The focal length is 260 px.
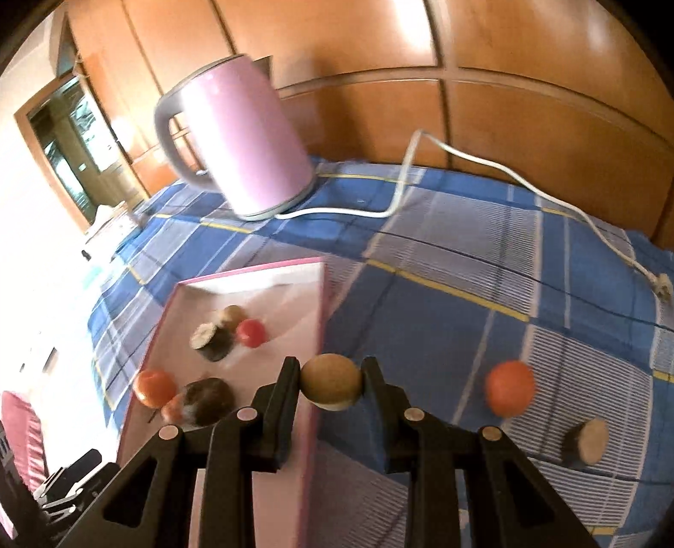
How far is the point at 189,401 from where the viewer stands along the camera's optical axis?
0.16 meters

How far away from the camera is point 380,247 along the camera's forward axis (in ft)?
0.86

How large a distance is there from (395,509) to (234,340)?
0.19m

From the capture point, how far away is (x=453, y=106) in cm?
27.9

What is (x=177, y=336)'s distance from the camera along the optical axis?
0.24m

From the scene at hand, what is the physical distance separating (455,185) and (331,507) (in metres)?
0.36

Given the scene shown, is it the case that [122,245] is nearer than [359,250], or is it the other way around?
[359,250]

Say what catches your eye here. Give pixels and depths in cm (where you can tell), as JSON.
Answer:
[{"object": "round brown fruit", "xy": [331, 382], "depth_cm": 10.1}, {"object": "pink tray", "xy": [316, 312]}, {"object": "small orange", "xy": [509, 388], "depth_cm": 12.2}]

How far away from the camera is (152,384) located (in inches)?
6.78

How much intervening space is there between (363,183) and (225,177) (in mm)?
192

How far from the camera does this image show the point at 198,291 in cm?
27.1

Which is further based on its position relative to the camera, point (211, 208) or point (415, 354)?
point (211, 208)

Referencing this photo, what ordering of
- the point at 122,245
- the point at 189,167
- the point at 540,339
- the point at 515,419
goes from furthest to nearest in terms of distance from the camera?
1. the point at 122,245
2. the point at 189,167
3. the point at 540,339
4. the point at 515,419

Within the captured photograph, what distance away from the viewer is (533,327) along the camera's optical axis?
0.17 metres

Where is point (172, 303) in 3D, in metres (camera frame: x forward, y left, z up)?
(0.253, 0.185, -0.030)

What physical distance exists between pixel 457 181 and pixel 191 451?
0.37 metres

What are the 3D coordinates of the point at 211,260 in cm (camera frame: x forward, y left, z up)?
(33.3, 17.2, 2.1)

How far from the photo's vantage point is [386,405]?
7.9 centimetres
